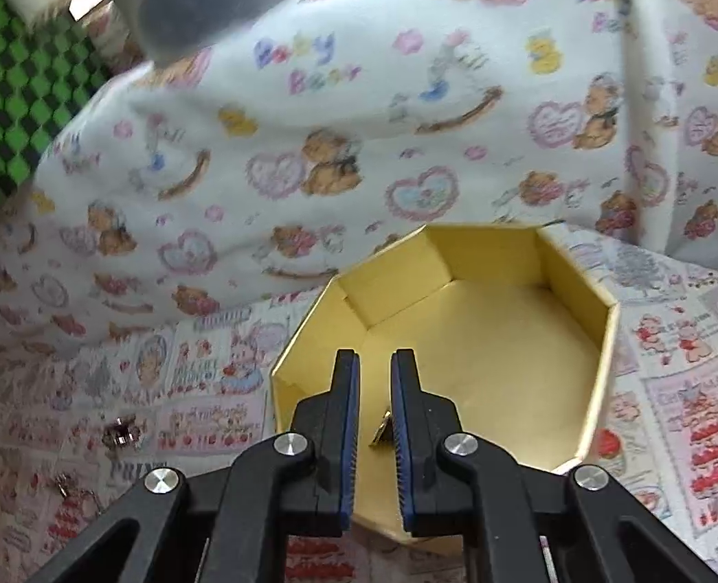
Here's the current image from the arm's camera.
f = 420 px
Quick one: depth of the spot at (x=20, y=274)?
About 23.0 cm from the camera.
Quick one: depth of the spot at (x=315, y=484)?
About 7.5 cm from the camera.
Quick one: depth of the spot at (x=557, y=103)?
About 15.5 cm from the camera.
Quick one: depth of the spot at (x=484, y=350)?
About 16.9 cm from the camera.
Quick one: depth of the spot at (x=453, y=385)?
About 16.6 cm from the camera.
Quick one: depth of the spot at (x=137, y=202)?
About 19.5 cm from the camera.
